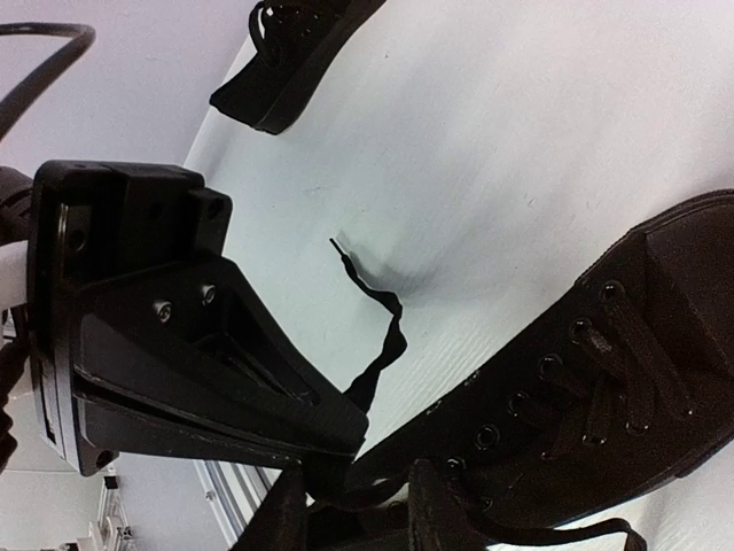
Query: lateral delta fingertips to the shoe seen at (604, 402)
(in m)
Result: Something like 0.078 meters to the right.
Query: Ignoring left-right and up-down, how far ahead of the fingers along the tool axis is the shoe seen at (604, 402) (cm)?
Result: Still 1.6 centimeters.
